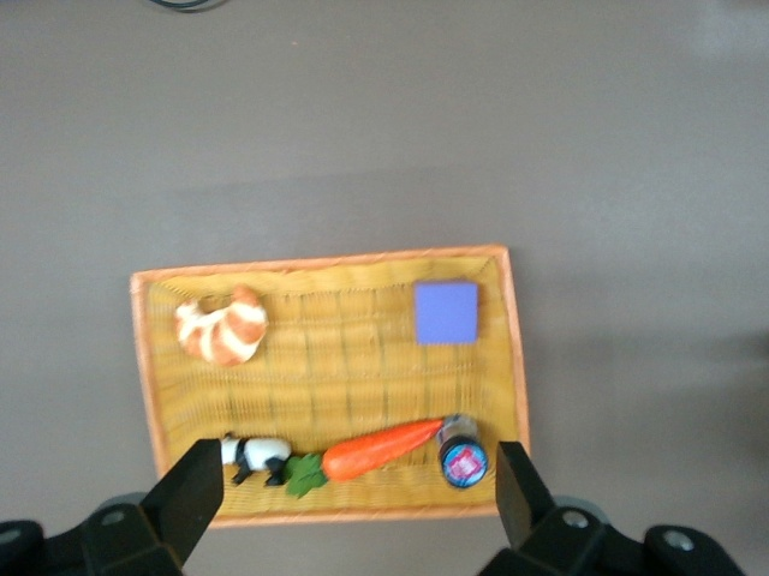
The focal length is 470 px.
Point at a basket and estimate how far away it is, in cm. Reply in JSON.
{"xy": [340, 371], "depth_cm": 54.5}
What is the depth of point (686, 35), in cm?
51.4
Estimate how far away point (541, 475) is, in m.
0.550
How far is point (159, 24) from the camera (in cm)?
53.0
